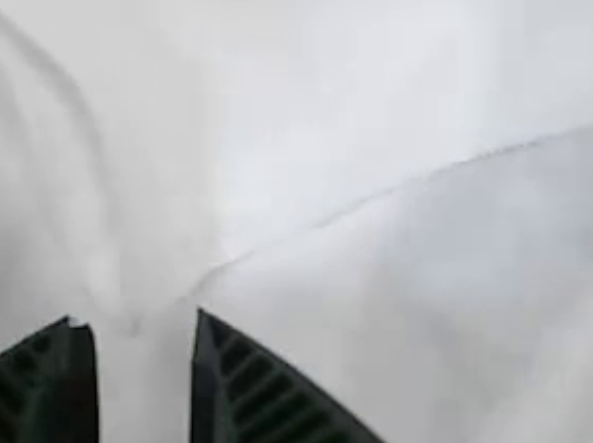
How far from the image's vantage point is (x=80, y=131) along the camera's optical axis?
0.425ft

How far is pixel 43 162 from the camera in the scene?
0.131 metres

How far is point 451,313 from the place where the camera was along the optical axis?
0.148 m

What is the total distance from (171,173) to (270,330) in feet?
0.094

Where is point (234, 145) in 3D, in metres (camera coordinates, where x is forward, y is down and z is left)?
(0.136, -0.011, 0.009)

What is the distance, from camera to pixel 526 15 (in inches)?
5.30

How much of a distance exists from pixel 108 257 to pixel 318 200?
3.2cm

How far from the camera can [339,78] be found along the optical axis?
13.4 cm

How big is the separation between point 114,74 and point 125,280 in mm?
31

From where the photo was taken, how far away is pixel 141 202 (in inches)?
5.31

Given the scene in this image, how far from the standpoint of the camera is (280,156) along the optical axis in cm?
13.8

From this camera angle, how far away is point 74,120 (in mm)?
129

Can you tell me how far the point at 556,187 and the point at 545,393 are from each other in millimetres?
34

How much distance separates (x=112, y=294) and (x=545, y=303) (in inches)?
2.55

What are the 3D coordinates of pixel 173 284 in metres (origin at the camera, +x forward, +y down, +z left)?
(0.141, 0.009, 0.018)

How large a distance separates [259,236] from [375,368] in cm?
2.8

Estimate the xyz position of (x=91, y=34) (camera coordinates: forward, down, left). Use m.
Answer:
(0.125, -0.025, 0.027)

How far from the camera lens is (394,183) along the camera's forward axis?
0.464 feet
